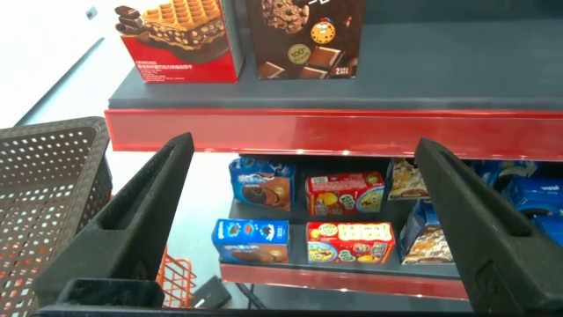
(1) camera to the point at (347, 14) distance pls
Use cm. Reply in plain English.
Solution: Its depth is about 22.0 centimeters.
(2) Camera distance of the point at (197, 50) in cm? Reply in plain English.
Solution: It's about 25.2 centimeters away.
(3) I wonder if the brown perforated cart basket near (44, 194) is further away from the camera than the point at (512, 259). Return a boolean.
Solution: true
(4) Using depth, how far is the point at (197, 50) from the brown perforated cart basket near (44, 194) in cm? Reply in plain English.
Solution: About 30.8 centimeters.
